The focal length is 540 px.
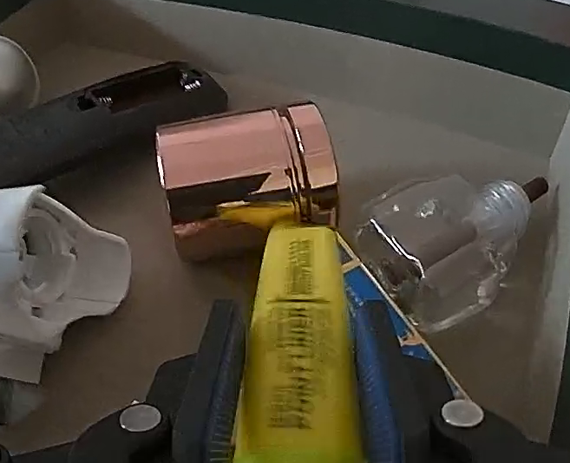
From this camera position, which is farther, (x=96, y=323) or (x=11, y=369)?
(x=96, y=323)

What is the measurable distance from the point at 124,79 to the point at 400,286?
0.14 m

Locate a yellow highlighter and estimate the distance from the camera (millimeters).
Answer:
(300, 370), 98 millimeters

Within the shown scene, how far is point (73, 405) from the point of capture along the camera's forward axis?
0.487 ft

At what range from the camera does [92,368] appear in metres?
0.16

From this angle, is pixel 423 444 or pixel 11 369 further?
pixel 11 369

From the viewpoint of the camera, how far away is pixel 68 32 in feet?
0.88

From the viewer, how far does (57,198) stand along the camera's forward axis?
0.20 metres

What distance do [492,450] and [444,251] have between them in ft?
0.33

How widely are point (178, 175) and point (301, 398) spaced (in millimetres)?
82

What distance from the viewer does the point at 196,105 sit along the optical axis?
0.713ft

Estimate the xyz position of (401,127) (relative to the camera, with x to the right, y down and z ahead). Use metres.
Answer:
(0.050, -0.045, 0.224)

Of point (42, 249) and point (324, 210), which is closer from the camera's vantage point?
point (42, 249)

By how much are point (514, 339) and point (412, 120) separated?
0.359ft

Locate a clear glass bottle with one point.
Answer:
(435,250)

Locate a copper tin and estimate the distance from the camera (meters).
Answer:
[245, 180], 0.155 meters

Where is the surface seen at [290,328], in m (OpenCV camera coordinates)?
(0.001, 0.020, 0.107)

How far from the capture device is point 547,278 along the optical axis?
0.16 metres

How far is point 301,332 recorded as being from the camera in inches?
4.17

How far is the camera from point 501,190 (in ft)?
0.55
